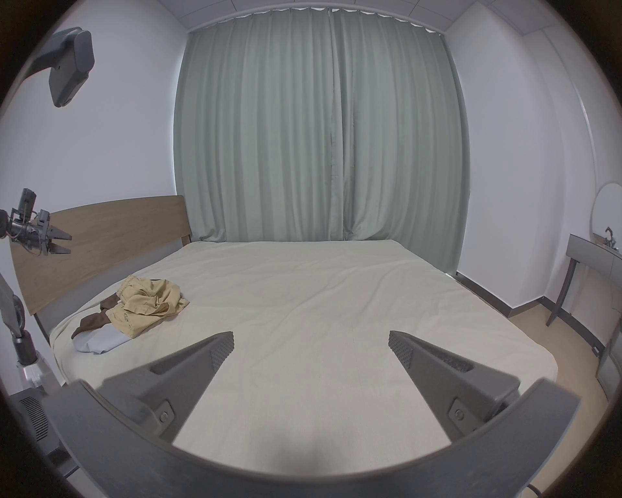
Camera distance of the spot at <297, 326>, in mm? Around 478 millimetres.
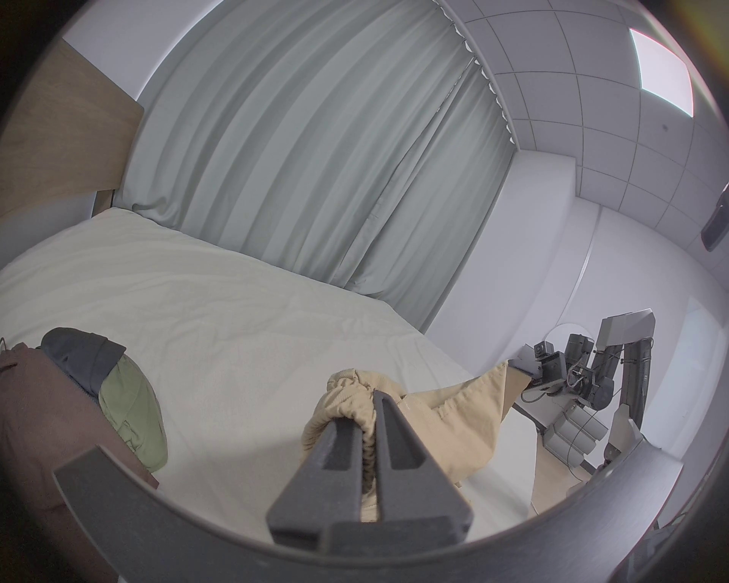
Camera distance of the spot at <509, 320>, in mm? Around 1794 millimetres.
